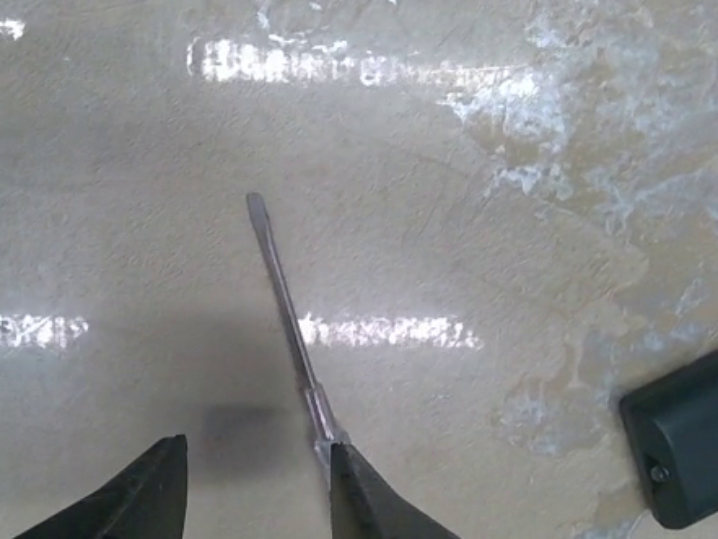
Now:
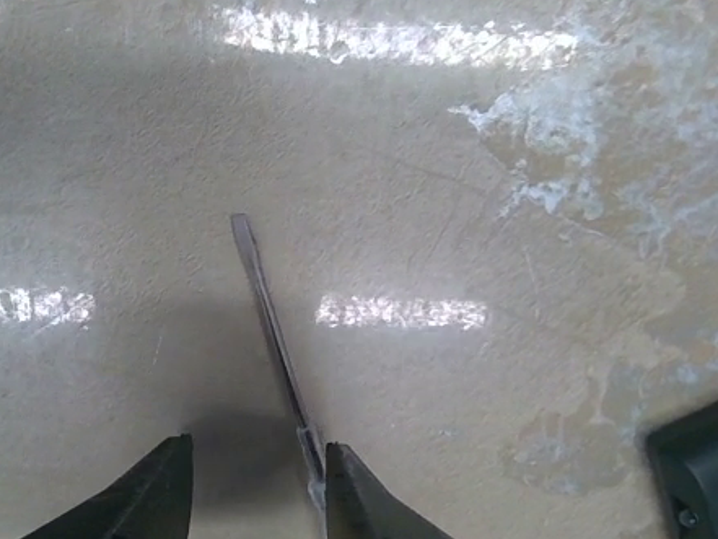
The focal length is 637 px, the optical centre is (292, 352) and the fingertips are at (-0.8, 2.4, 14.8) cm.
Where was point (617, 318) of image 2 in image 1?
[589, 289]
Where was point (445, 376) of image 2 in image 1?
[437, 343]
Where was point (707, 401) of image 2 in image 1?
[672, 367]
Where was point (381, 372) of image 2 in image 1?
[380, 338]
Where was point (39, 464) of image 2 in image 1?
[70, 425]
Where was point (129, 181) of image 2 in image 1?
[157, 163]
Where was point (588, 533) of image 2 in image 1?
[569, 492]
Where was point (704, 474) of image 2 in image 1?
[671, 432]
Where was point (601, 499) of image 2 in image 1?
[580, 459]
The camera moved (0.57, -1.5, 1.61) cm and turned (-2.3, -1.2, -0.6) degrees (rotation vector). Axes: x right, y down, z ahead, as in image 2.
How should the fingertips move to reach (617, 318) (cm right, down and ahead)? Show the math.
Match in image 1: (589, 289)
Lens distortion: small
Corrected for the turn = (589, 289) rotated by (2.3, 1.2, 0.6) degrees = (608, 266)
Parallax in y = 266 - 318 = -52 px
Pixels from centre = 266 - 352 = -86 px
Depth = (focal length * move down - pixels from centre * move ahead) / parallax = (637 * (-1.5) - (-86) * 1.61) / (-52) = (-955.5 - (-138.46)) / (-52) = -817.04 / (-52) = 15.7 cm
Right of the camera = (x - centre x) * depth / focal length = (617 - 292) * 15.7 / 637 = 8.0 cm
Down from the camera = (y - centre y) * depth / focal length = (318 - 352) * 15.7 / 637 = -0.8 cm
Offset = (right, down, depth) - fingertips = (8.0, -0.8, 15.7) - (-0.8, 2.4, 14.8) = (8.8, -3.2, 0.9) cm
Would the fingertips close on that exact spot? no
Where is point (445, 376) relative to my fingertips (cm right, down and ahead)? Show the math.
Match in image 1: (437, 343)
Lens distortion: small
Corrected for the turn = (437, 343) rotated by (2.3, 1.2, 0.6) degrees = (452, 319)
Parallax in y = 319 - 376 = -57 px
Pixels from centre = 319 - 352 = -33 px
Depth = (focal length * move down - pixels from centre * move ahead) / parallax = (637 * (-1.5) - (-33) * 1.61) / (-57) = (-955.5 - (-53.13)) / (-57) = -902.37 / (-57) = 15.8 cm
Right of the camera = (x - centre x) * depth / focal length = (445 - 292) * 15.8 / 637 = 3.8 cm
Down from the camera = (y - centre y) * depth / focal length = (376 - 352) * 15.8 / 637 = 0.6 cm
Offset = (right, down, depth) - fingertips = (3.8, 0.6, 15.8) - (-0.8, 2.4, 14.8) = (4.6, -1.8, 1.0) cm
Would the fingertips close on that exact spot? no
